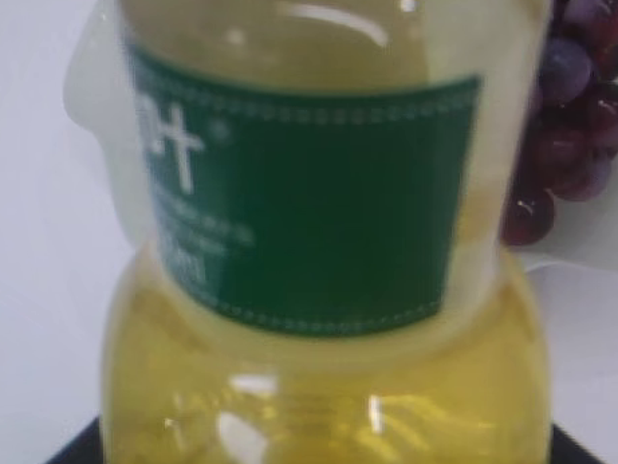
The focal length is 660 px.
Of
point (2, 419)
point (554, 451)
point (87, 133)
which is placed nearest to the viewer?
point (554, 451)

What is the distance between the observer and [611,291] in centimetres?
23.1

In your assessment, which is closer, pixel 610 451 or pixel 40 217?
pixel 610 451

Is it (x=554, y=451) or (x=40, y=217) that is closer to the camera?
(x=554, y=451)

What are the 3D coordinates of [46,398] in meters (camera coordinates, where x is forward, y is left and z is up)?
(0.230, 0.091, -0.058)

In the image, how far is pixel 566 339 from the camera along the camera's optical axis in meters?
0.223

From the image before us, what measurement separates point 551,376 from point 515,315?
23 mm

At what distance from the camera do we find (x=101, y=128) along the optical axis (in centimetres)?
23.0

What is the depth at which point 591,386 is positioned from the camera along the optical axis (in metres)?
0.214

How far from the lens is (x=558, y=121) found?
0.185 m

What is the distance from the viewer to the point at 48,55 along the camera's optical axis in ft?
1.055

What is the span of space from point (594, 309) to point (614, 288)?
0.011m

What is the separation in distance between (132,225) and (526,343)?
0.155 m

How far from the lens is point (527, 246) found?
7.55 inches

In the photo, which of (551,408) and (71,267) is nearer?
(551,408)

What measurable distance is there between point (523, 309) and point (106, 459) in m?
0.176

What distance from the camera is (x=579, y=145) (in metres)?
0.185

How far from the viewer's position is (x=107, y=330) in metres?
0.242

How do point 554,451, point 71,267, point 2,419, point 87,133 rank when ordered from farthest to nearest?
point 87,133 → point 71,267 → point 2,419 → point 554,451

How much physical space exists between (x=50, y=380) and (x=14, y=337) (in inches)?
0.96

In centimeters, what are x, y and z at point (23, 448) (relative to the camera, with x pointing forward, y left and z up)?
(22.2, 9.6, -7.2)

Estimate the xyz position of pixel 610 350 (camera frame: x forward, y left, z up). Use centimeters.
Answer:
(22.0, -10.0, -3.9)

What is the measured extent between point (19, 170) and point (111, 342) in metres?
0.098
